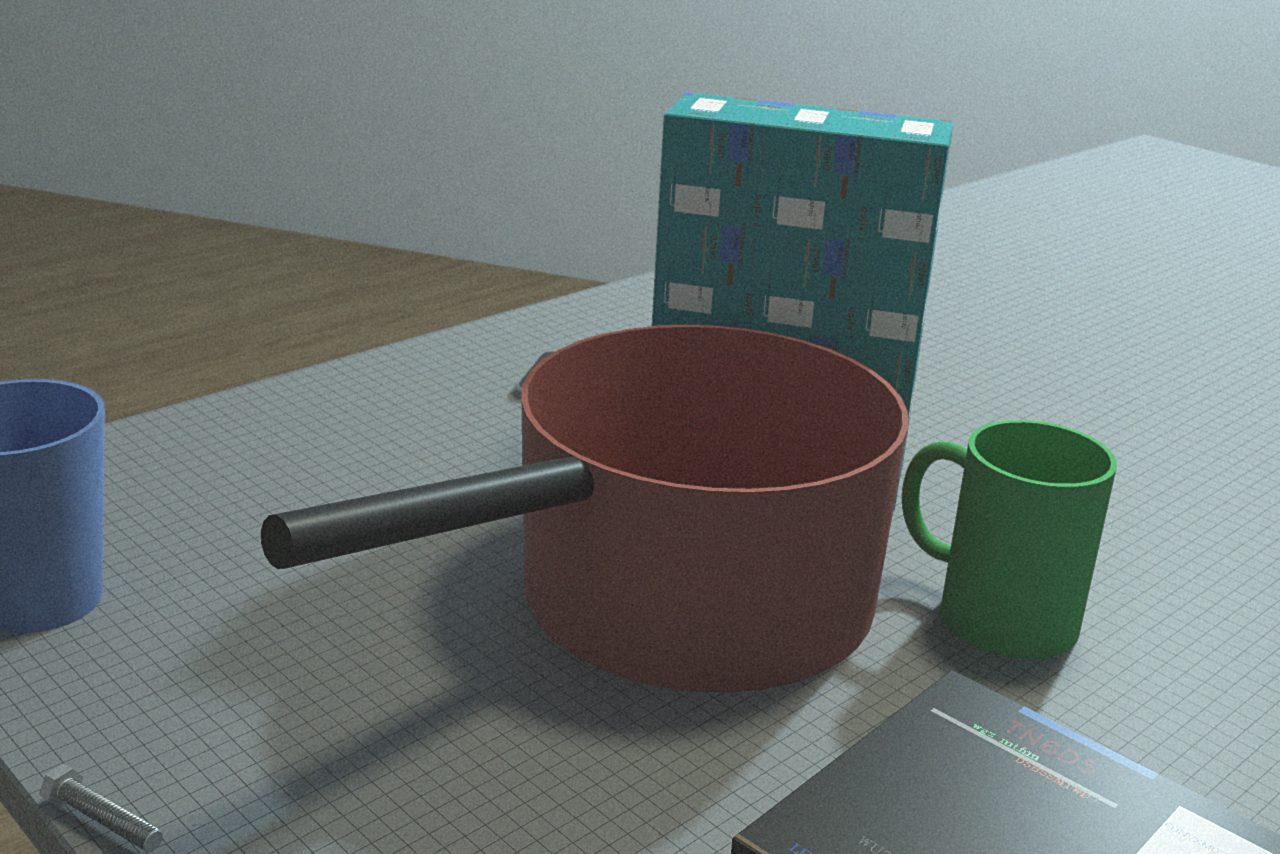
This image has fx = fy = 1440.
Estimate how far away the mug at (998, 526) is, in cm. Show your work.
Actual size ≈ 12.3 cm
Edges: (972, 645), (1022, 420)
Size in pixels = sqrt((1022 - 972)^2 + (645 - 420)^2) = 230 px
Depth = focal length * actual size / size in pixels = 1440 * 12.3 / 230 = 77.0 cm
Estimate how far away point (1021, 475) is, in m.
0.783
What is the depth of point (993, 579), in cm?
73.7
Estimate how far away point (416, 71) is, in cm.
332.3
